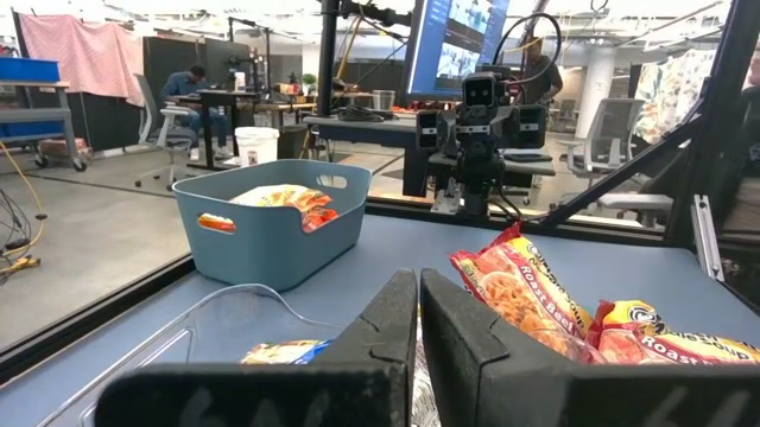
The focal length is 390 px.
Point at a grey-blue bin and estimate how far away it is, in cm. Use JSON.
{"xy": [270, 254], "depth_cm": 44.9}
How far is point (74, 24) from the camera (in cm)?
439.2
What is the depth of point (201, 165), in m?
4.473
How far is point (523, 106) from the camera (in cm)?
54.4
